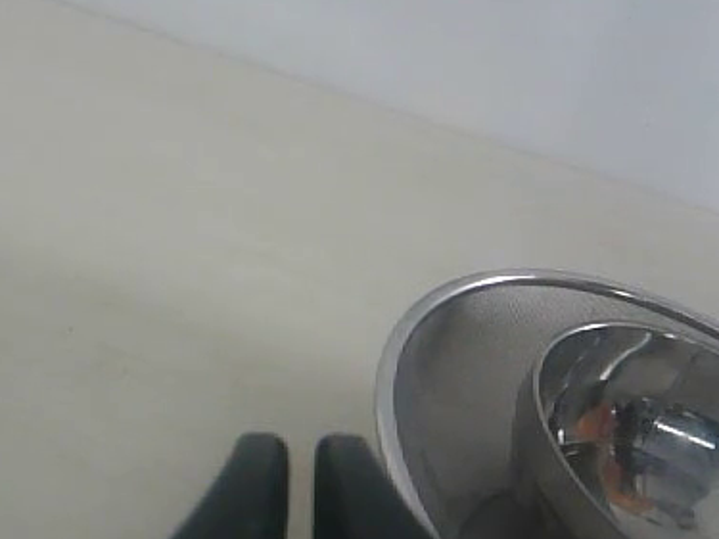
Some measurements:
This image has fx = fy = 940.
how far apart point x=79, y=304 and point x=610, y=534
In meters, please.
~0.242 meters.
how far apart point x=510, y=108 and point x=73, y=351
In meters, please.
~0.402 meters.
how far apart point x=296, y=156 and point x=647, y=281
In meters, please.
~0.225 meters.
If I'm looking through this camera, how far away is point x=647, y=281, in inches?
~22.8 inches.
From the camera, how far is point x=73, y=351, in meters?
~0.371 meters.
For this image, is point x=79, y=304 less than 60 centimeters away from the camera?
Yes.
